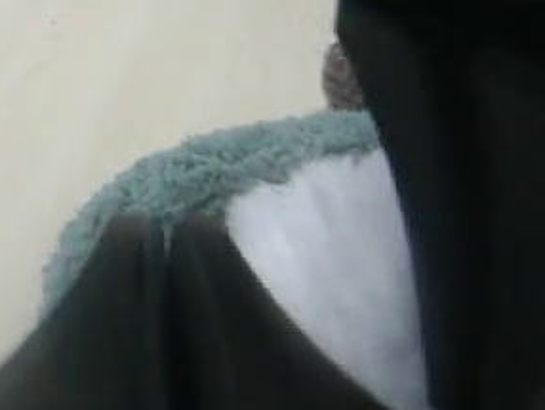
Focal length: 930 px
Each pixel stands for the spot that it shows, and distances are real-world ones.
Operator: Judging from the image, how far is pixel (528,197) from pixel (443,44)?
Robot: The 3D distance between pixel (528,197) and pixel (443,44) comes to 2.0 cm.
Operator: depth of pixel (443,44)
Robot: The camera is separated from pixel (443,44) by 11.3 cm.
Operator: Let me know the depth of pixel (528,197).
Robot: In this image, the depth of pixel (528,197) is roughly 11.4 cm.
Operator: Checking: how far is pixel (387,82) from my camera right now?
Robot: The estimated depth of pixel (387,82) from the camera is 12.3 cm.
